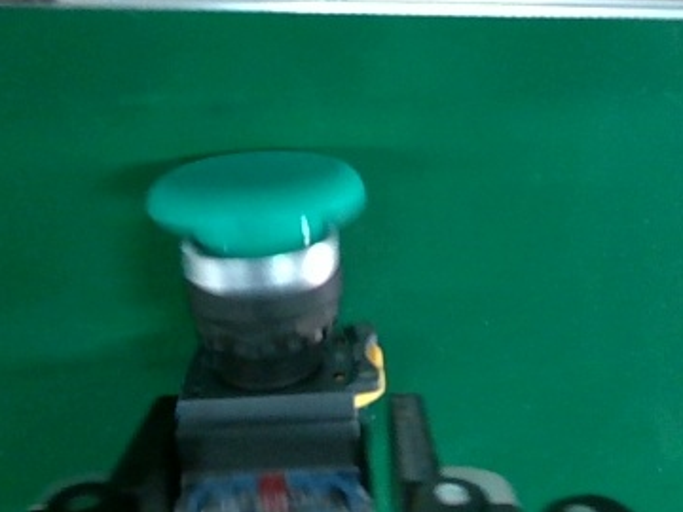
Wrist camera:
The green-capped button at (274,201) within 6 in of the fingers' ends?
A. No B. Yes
B. Yes
